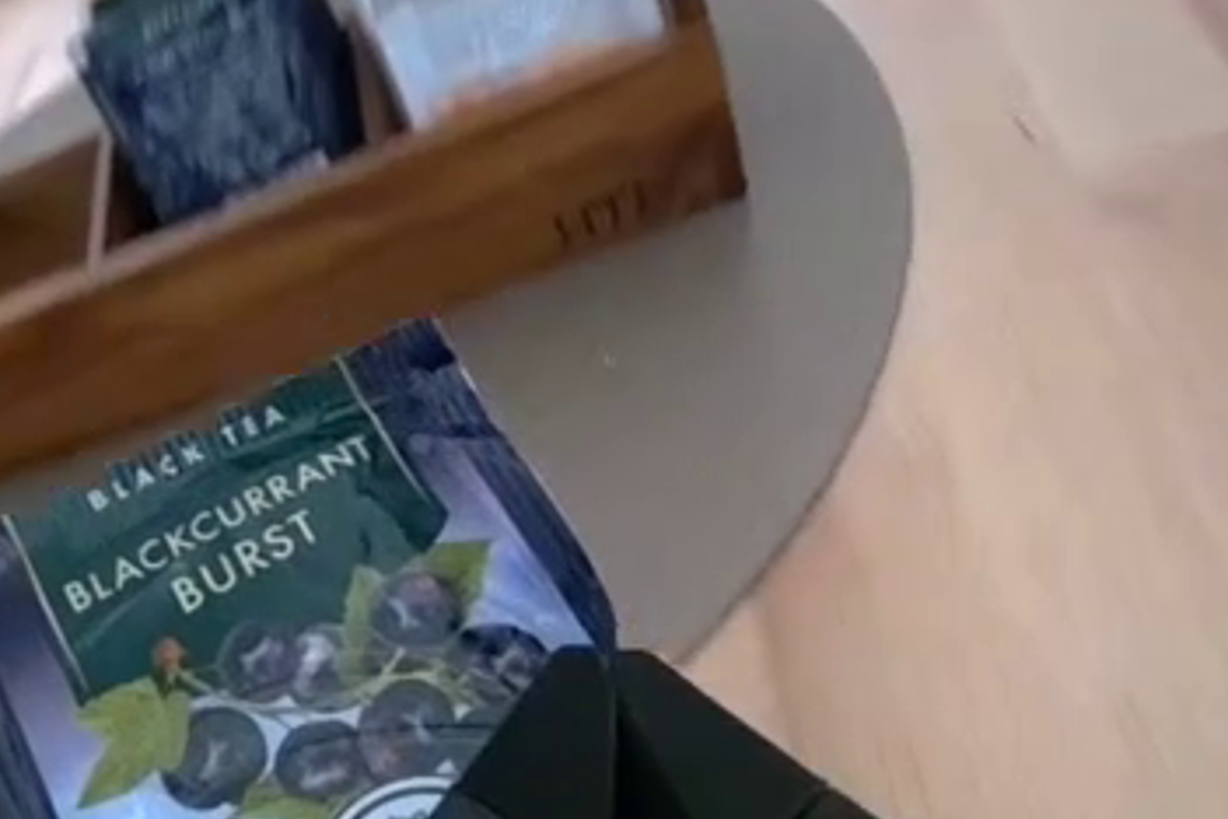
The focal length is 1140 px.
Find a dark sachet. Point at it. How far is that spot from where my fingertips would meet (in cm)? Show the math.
Where the fingertips would meet: pixel (611, 709), depth ≈ 11.0 cm
Dark sachet: pixel (211, 47), depth ≈ 29.3 cm
Forward = object depth - fingertip depth = 29.3 - 11.0 = 18.3 cm
Right of the fingertips ≈ -8.7 cm
Down from the fingertips ≈ -13.9 cm
Distance = √(forward² + right² + down²) = √(18.3² + (-8.7)² + (-13.9)²) = 24.6 cm
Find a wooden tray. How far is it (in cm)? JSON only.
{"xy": [89, 323], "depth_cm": 28.2}
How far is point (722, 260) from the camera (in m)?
0.278
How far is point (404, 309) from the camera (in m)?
0.295
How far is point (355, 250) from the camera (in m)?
0.279
